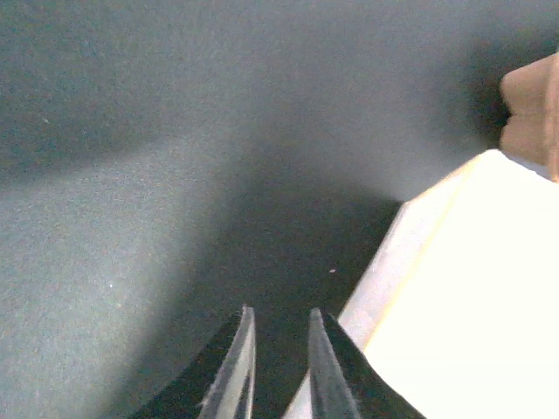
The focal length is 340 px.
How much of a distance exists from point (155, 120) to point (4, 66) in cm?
4.9

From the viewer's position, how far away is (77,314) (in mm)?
137

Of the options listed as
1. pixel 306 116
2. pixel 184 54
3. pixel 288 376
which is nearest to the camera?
pixel 184 54

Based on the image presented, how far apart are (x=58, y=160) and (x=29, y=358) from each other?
0.078m

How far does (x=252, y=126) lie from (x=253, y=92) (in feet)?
0.049

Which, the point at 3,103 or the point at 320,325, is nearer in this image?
the point at 320,325

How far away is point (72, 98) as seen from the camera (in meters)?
0.121

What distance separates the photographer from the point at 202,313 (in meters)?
0.166

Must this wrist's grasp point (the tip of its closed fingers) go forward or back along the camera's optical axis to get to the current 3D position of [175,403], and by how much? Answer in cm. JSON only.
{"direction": "back", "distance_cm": 4.4}

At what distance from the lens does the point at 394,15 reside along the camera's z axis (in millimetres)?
185

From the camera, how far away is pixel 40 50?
4.49 inches

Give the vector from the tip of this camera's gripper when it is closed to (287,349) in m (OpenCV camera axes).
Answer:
(0.003, 0.047, 0.103)

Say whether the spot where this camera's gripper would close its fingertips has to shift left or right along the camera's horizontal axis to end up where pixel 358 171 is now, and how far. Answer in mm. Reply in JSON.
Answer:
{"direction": "right", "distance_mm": 44}

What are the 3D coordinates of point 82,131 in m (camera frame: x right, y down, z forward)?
(-0.073, -0.030, 0.125)

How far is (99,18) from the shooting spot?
4.74 inches

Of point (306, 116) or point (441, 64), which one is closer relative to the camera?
point (306, 116)

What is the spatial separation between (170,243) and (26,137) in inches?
2.58

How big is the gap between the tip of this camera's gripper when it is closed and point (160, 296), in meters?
0.080

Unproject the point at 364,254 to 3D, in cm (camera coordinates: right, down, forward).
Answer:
(5.2, 2.7, 21.4)

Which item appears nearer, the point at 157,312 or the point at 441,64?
the point at 157,312

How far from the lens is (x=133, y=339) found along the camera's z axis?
0.497 feet

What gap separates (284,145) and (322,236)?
0.058 metres

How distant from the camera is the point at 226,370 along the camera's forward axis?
0.065 meters

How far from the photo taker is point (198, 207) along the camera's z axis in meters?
0.154

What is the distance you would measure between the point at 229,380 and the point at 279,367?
0.146 m

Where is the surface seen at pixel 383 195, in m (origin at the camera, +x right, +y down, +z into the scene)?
(0.063, -0.010, 0.211)

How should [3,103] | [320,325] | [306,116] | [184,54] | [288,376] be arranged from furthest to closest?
1. [288,376]
2. [306,116]
3. [184,54]
4. [3,103]
5. [320,325]
